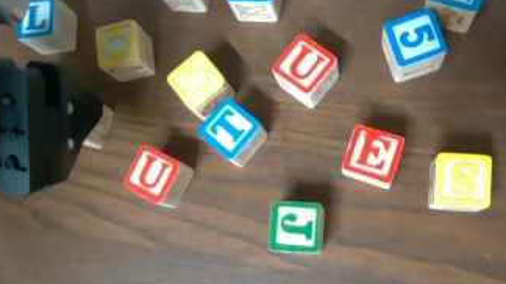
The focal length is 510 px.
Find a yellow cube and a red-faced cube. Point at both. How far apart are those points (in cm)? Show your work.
Yellow cube: pixel (461, 169), depth ~ 28.7 cm
Red-faced cube: pixel (305, 71), depth ~ 31.4 cm
Difference across the image ~ 10.6 cm
Depth difference = 31.4 - 28.7 = 2.7 cm
Total distance = sqrt(difference across the image**2 + depth difference**2) = sqrt(10.6**2 + 2.7**2) = 10.9 cm
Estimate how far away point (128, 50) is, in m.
0.342
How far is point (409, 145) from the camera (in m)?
0.325
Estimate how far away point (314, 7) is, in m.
0.349
